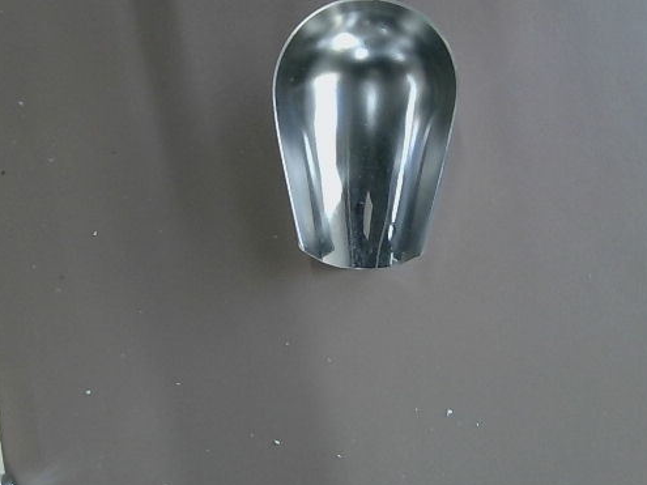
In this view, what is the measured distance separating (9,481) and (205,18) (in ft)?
0.989

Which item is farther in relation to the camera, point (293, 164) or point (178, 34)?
point (178, 34)

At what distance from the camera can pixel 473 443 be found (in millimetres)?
350

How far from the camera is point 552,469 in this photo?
34.6cm

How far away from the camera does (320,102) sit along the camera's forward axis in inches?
12.68

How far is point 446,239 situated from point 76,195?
22.2 cm

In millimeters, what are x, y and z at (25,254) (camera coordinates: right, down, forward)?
(-179, 7, 374)

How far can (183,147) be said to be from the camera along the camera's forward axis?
14.22 inches

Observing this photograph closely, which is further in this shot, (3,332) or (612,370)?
(3,332)

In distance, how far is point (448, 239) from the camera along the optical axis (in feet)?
1.137

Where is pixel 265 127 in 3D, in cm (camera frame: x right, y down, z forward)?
(-3.4, -6.8, 35.6)

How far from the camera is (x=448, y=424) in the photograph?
0.351 m

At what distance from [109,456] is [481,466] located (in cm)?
22.0

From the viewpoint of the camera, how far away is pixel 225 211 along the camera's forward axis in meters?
0.360

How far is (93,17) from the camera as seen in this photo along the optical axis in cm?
36.4

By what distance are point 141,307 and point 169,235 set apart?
0.151 feet

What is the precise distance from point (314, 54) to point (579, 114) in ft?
0.507

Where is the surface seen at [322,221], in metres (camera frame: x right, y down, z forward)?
(-0.001, -0.012, 0.333)

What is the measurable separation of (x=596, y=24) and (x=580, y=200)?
101 millimetres

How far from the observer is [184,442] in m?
0.368

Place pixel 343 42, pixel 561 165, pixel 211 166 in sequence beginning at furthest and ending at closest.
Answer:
pixel 211 166 → pixel 561 165 → pixel 343 42

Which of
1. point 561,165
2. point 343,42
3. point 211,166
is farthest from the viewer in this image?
point 211,166

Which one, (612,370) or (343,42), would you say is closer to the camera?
(343,42)
